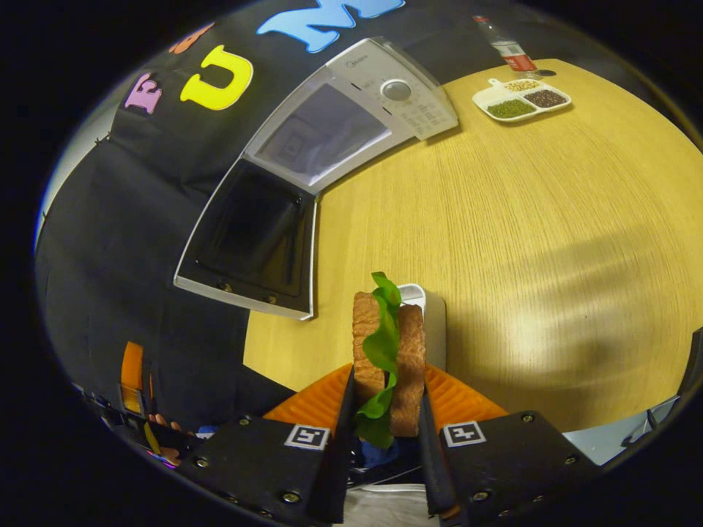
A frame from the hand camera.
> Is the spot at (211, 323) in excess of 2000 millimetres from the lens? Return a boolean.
false
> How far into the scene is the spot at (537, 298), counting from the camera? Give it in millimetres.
Around 158 millimetres.
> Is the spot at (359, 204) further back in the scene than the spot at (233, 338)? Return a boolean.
false
